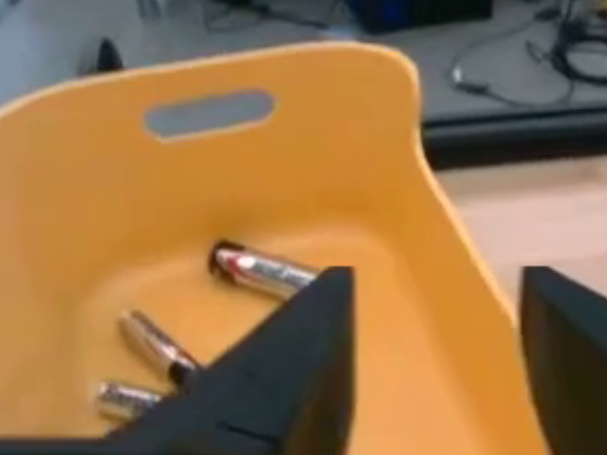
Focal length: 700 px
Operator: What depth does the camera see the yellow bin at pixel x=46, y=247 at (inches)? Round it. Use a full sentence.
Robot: Measured from the camera, the yellow bin at pixel x=46, y=247 is 9 in away.
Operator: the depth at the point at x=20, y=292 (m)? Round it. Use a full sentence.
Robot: From the lens, the point at x=20, y=292 is about 0.22 m away.
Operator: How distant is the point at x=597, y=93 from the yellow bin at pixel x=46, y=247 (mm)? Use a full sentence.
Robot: The Euclidean distance from the yellow bin at pixel x=46, y=247 to the point at x=597, y=93 measures 2012 mm.
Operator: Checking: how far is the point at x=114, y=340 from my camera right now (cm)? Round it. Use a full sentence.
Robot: The point at x=114, y=340 has a depth from the camera of 25 cm.
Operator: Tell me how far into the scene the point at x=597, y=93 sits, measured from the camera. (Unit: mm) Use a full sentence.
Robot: The camera is separated from the point at x=597, y=93 by 1963 mm.
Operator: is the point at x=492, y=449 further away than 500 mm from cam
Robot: No.
